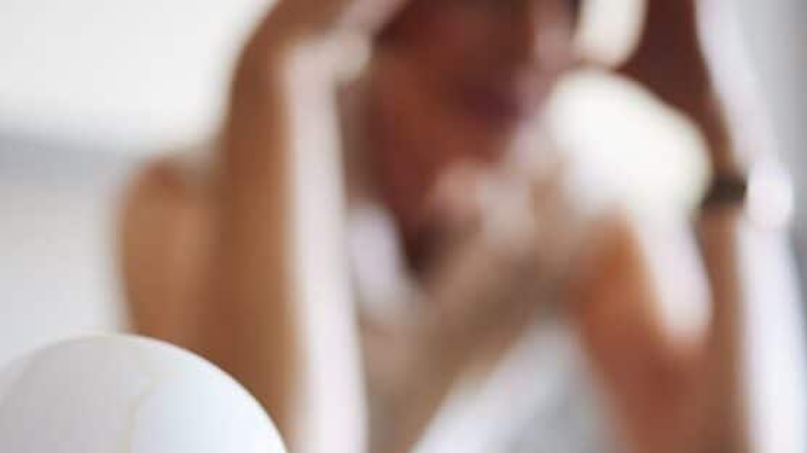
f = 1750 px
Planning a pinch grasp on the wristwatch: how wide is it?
3.5 cm.
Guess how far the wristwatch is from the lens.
110.2 cm.
